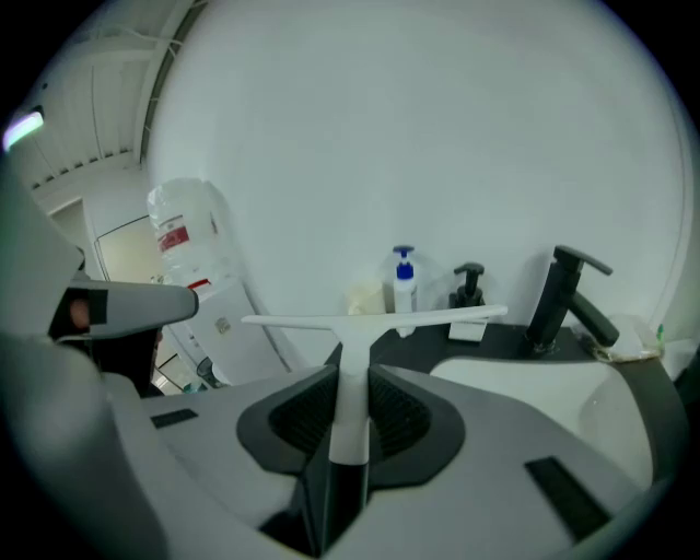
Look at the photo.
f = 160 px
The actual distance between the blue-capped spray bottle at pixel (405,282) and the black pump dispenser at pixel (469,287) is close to 0.116 meters.
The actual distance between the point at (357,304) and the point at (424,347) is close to 0.154 meters.
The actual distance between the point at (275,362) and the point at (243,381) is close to 0.199 meters.
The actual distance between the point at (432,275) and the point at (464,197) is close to 0.157 meters.
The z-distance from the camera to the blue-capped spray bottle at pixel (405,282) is 0.287 meters.
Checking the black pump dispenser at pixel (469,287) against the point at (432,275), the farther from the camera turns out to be the point at (432,275).
